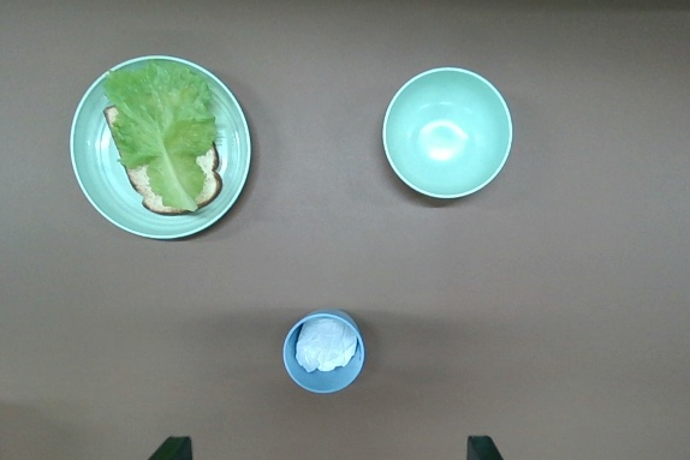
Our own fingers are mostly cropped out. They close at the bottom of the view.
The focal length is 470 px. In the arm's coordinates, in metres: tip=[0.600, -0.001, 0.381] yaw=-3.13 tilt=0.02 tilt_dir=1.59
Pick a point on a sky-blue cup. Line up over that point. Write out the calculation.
Sky-blue cup: at (321, 382)
Spot straight below the gripper: (352, 288)
Gap right in the image: about -0.033 m
Gap up in the image: about -0.088 m
Image right, in the arm's axes = (cos(yaw), sin(yaw)) = (cos(-3.13), sin(-3.13)) = (-1.000, -0.012)
Image up, in the arm's axes = (-sin(yaw), cos(yaw)) = (0.012, -1.000)
Move = gap right * image right + gap up * image up = -0.033 * (-1.000, -0.012) + (-0.088) * (0.012, -1.000) = (0.032, 0.088) m
Goal = tip + move = (0.600, -0.001) + (0.032, 0.088) = (0.632, 0.087) m
Distance to move = sqrt(0.032^2 + 0.088^2) = 0.094 m
Lined up already (within 0.02 m)? 0.094 >= 0.02, so no
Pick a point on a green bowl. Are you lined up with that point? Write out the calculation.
Green bowl: at (446, 121)
Spot straight below the gripper: (352, 288)
Gap right in the image: about 0.111 m
Gap up in the image: about 0.188 m
Image right, in the arm's axes = (cos(yaw), sin(yaw)) = (cos(-3.13), sin(-3.13)) = (-1.000, -0.012)
Image up, in the arm's axes = (-sin(yaw), cos(yaw)) = (0.012, -1.000)
Move = gap right * image right + gap up * image up = 0.111 * (-1.000, -0.012) + 0.188 * (0.012, -1.000) = (-0.109, -0.189) m
Goal = tip + move = (0.600, -0.001) + (-0.109, -0.189) = (0.491, -0.190) m
Distance to move = sqrt((-0.109)^2 + (-0.189)^2) = 0.218 m
Lined up (within 0.02 m)? 0.218 >= 0.02, so no
